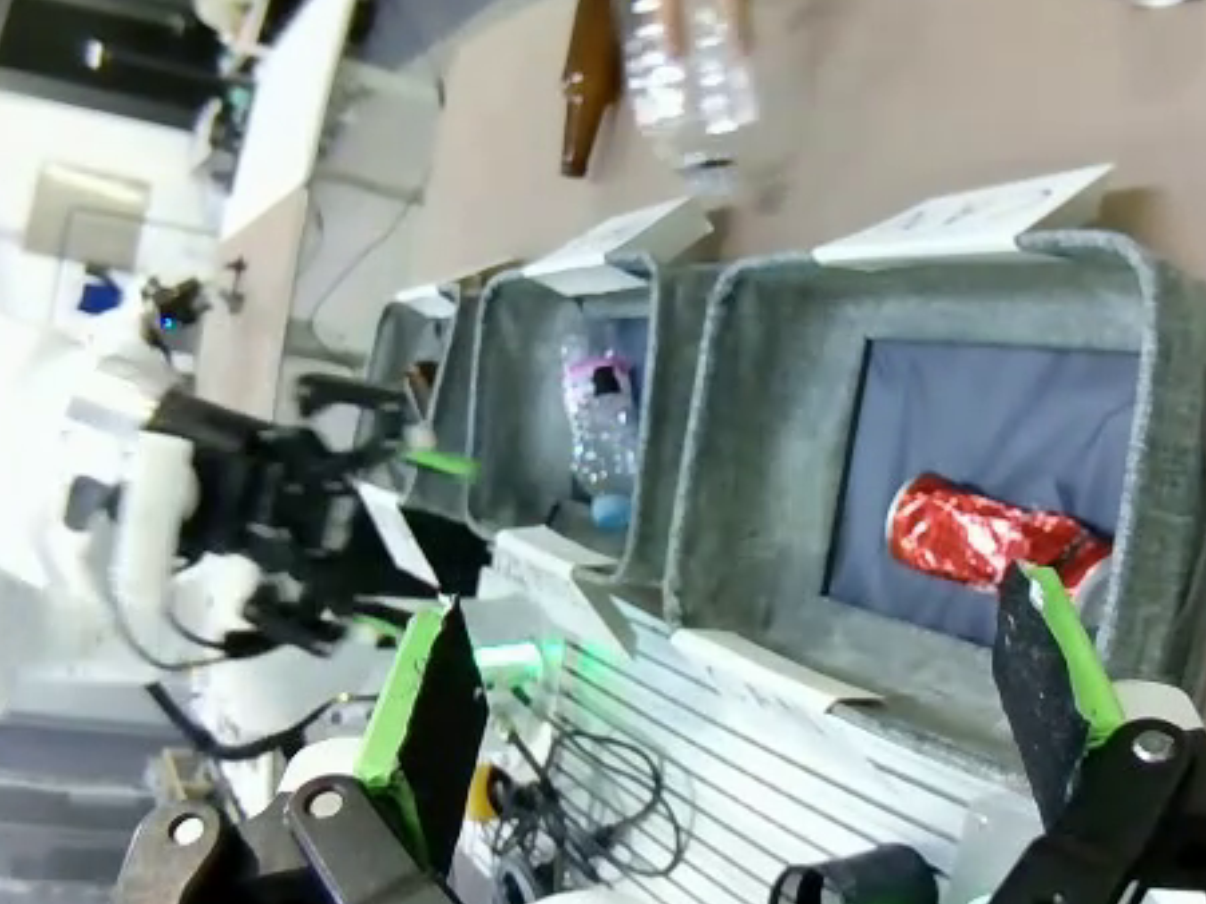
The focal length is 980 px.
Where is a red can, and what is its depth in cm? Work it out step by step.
Position in the image: (953, 533)
Edge pixels: (981, 588), (1007, 504)
Span in pixels = sqrt((1007 - 981)**2 + (588 - 504)**2) = 88 px
True span ~ 4.3 cm
Depth = focal length * true span / span in pixels = 980 * 4.3 / 88 = 47.9 cm
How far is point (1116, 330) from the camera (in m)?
0.44
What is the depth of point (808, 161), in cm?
66.4
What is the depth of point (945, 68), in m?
0.57
